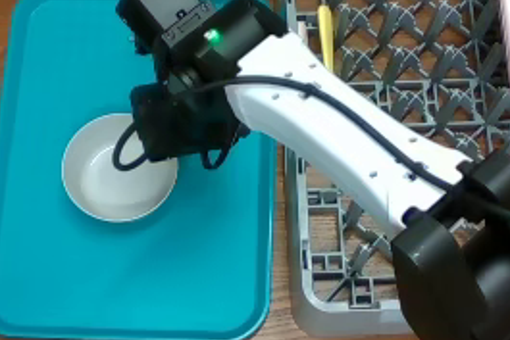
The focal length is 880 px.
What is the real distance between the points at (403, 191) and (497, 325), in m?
0.103
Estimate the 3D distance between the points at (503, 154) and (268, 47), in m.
0.181
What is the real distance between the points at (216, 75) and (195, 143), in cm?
19.2
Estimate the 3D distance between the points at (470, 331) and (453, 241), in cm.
6.4
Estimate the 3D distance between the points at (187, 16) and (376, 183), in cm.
23.5
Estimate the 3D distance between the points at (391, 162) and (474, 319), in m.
0.106
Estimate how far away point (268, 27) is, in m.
0.622
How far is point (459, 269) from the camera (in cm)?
50.8
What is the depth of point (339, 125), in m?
0.562
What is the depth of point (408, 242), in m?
0.502
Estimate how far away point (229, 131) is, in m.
0.807
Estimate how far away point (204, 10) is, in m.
0.692
